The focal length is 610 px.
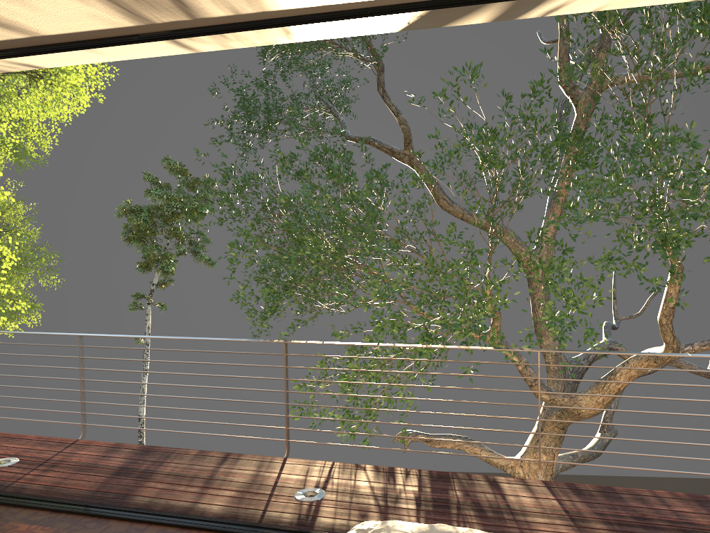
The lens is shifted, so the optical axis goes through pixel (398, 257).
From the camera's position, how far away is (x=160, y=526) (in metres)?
3.12

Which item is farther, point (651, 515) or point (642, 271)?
point (642, 271)

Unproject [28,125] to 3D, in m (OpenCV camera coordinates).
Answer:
(-7.57, -2.70, 12.55)

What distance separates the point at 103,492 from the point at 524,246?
9.18 m

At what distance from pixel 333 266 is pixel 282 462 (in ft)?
19.1

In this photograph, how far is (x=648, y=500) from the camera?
3329mm

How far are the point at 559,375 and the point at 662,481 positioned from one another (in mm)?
15783

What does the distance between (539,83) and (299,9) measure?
15.0 ft

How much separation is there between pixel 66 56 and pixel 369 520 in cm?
319

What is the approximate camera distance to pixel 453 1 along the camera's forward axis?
267 centimetres

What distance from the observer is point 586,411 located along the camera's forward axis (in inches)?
401

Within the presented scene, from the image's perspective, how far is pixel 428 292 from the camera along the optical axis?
6882mm

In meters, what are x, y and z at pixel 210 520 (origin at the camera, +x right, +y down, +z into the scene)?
(-0.97, 1.36, 3.16)

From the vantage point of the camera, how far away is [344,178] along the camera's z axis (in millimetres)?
7578

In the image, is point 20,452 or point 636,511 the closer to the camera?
point 636,511

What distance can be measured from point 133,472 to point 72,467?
45 cm

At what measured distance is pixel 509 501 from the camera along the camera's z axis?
3.34 metres

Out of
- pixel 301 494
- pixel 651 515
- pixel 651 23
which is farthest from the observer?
pixel 651 23

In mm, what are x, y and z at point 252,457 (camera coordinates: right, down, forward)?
(-971, 1327, 4076)

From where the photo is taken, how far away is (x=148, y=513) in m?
3.25

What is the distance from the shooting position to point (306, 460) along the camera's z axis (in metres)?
3.99

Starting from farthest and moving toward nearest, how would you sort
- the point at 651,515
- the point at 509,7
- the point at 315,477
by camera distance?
1. the point at 315,477
2. the point at 651,515
3. the point at 509,7

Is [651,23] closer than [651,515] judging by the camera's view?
No
